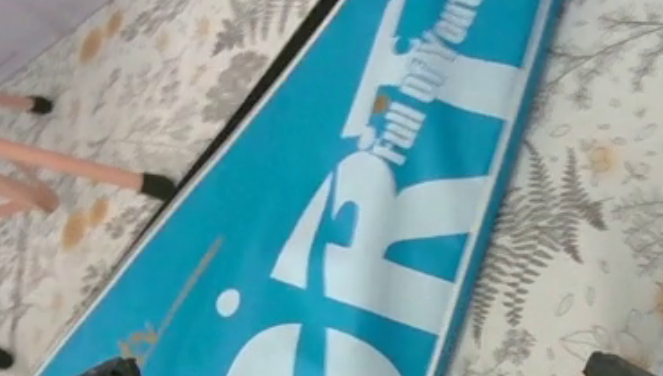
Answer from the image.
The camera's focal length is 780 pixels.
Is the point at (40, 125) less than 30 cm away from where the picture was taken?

Nope

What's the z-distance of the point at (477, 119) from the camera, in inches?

~16.1 in

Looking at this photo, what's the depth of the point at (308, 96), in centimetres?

~46.3 cm

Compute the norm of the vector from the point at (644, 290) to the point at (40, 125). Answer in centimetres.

~67.5 cm

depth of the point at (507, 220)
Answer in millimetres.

~405 mm

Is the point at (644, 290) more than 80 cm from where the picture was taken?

Nope

